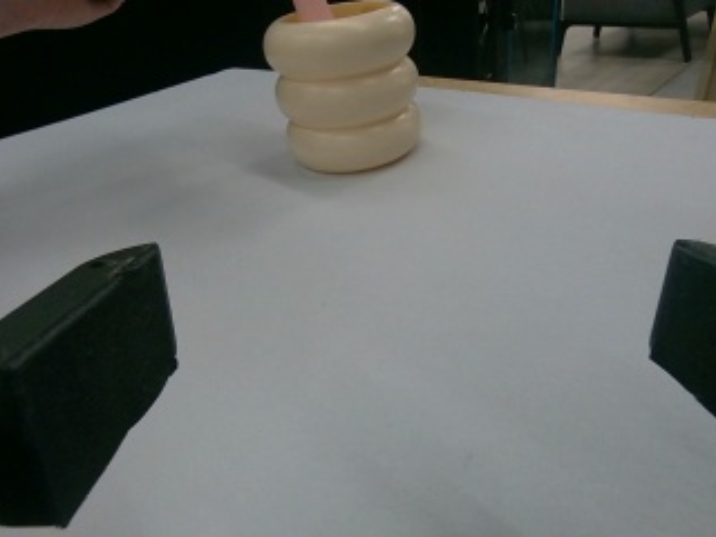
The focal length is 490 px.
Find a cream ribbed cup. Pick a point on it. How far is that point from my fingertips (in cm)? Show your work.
Where the fingertips would meet: pixel (415, 296), depth ≈ 11.2 cm
Cream ribbed cup: pixel (347, 83), depth ≈ 31.2 cm
Ahead = object depth - fingertip depth = 31.2 - 11.2 = 20.0 cm
Right of the fingertips ≈ -2.8 cm
Down from the fingertips ≈ -12.5 cm
Straight-line distance = sqrt(ahead^2 + right^2 + down^2) = sqrt(20.0^2 + (-2.8)^2 + (-12.5)^2) = 23.8 cm
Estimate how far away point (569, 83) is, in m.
2.764
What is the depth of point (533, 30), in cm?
178.4
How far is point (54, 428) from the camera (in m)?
0.061
